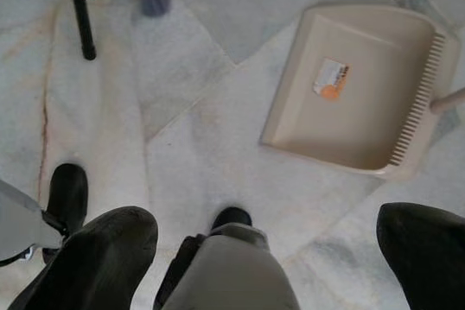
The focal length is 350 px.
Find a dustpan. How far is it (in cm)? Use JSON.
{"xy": [358, 91], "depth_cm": 58.7}
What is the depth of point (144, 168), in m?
0.640
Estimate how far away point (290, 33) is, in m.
0.603
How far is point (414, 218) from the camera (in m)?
0.085
